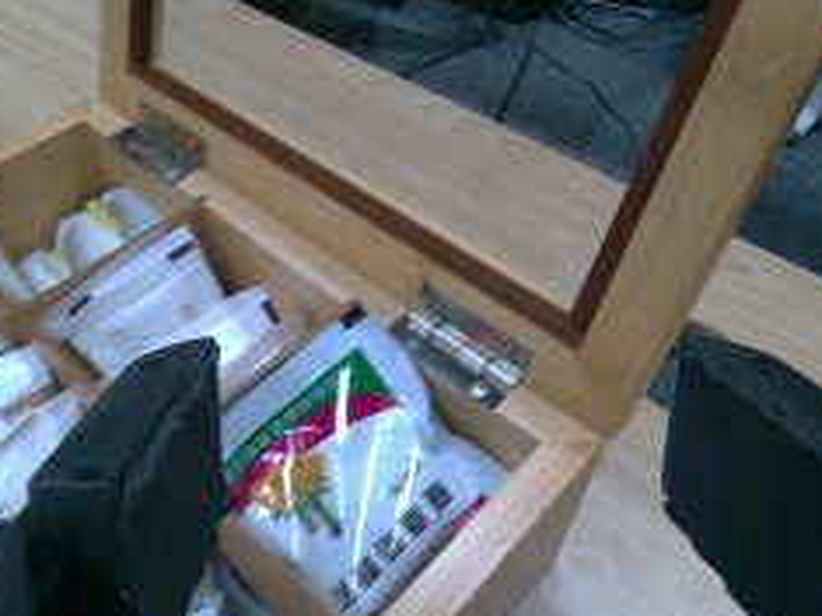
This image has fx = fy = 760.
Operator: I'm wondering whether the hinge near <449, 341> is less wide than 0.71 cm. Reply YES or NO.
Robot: NO
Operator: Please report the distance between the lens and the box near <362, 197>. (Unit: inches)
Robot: 9.0 in
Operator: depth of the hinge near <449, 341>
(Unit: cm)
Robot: 21.3 cm
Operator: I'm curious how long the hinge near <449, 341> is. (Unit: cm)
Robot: 3.7 cm
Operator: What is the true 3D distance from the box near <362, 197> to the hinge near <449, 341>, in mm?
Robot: 52 mm
